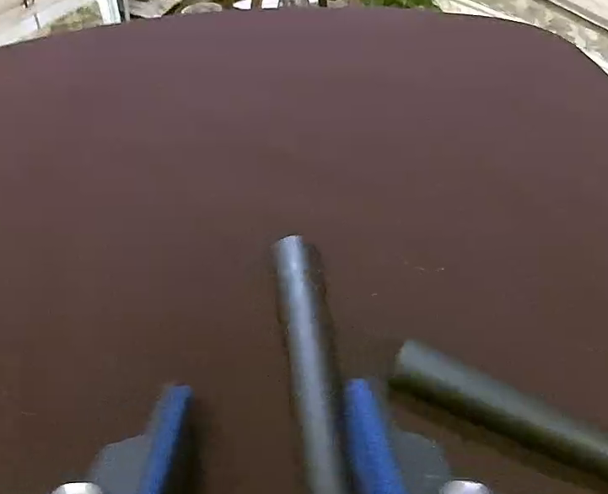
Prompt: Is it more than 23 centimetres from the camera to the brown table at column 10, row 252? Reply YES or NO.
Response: NO.

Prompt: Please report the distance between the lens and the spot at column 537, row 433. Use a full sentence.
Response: From the lens, the spot at column 537, row 433 is about 11.8 centimetres away.

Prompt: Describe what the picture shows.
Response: A gripper with blue-lined fingers is over a dark brown surface where two dark rod-like objects are lying.

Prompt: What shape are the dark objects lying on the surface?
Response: They are long, straight cylinders.

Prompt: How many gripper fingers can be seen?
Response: Two fingers

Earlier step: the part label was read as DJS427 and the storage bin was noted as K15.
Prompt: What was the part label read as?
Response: The part label was read as DJS427.

